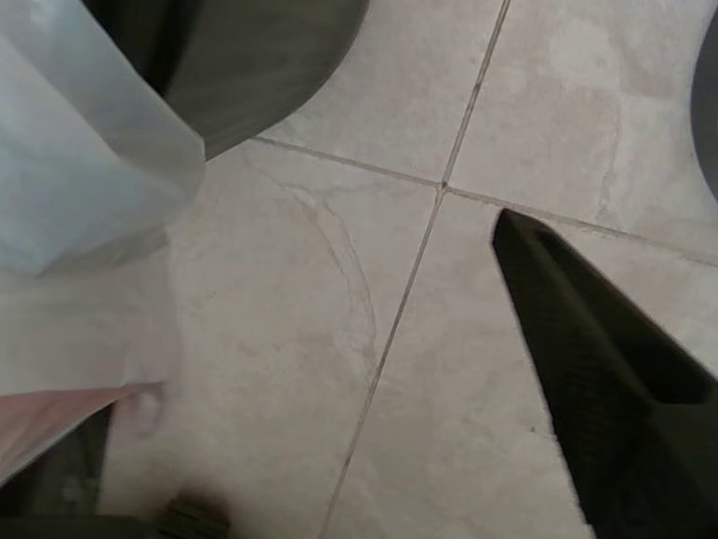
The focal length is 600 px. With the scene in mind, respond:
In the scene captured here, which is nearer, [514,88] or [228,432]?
[514,88]

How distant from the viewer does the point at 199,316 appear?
403mm

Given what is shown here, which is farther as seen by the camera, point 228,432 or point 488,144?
point 228,432

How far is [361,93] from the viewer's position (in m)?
0.34

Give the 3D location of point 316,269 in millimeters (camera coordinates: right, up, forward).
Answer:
(-28, 0, 383)

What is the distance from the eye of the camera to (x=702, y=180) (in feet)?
1.14

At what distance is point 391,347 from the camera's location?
402 millimetres

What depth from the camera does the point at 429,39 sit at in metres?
0.33

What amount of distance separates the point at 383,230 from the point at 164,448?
0.25 m

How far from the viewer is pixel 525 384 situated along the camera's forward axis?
0.41 m

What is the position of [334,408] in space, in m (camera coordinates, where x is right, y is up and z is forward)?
(-0.019, -0.097, 0.426)

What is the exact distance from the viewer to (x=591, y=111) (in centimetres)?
33.6

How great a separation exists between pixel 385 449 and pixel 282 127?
0.24 metres

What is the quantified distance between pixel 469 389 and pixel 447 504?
101 millimetres

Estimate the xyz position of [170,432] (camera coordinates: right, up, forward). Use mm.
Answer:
(-145, -125, 445)

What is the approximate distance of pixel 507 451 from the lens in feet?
1.41

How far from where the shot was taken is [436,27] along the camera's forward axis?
12.68 inches

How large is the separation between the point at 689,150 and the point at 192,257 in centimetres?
29.2

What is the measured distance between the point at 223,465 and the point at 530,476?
22.3 centimetres

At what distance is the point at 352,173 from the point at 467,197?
68 mm

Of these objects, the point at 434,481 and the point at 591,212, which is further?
the point at 434,481
